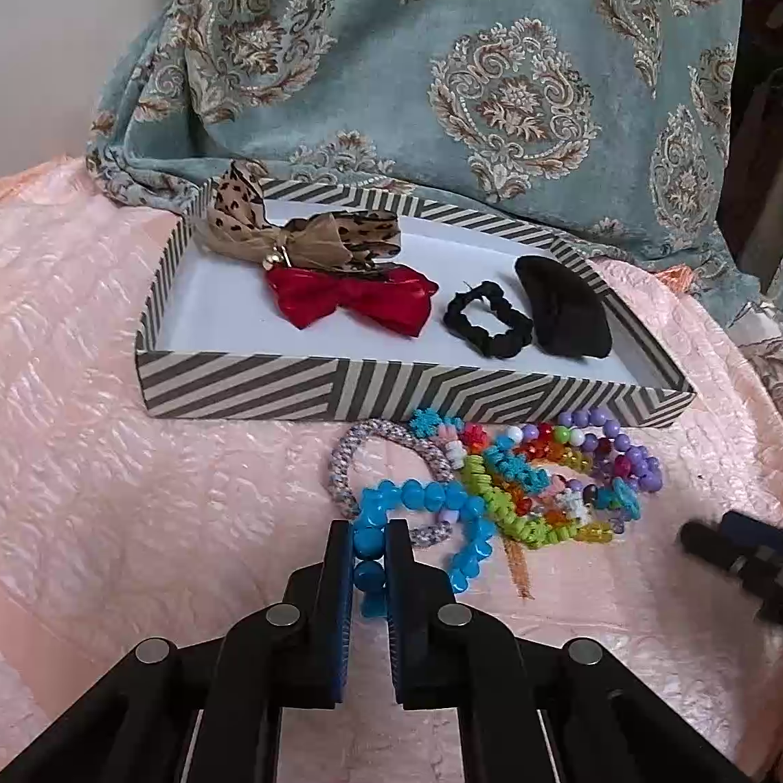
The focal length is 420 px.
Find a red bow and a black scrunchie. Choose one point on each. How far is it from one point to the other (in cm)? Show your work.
Red bow: at (398, 302), depth: about 23.6 cm
Black scrunchie: at (501, 345), depth: about 24.6 cm
Difference across the image: about 6.7 cm
Depth difference = 24.6 - 23.6 = 1.0 cm
Total distance = sqrt(difference across the image^2 + depth difference^2) = sqrt(6.7^2 + 1.0^2) = 6.8 cm
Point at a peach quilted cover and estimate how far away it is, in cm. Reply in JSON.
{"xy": [13, 525], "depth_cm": 11.0}
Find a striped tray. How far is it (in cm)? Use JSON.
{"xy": [181, 382], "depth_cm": 15.0}
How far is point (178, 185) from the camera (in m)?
0.318
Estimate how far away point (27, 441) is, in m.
0.131
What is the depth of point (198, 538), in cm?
13.3
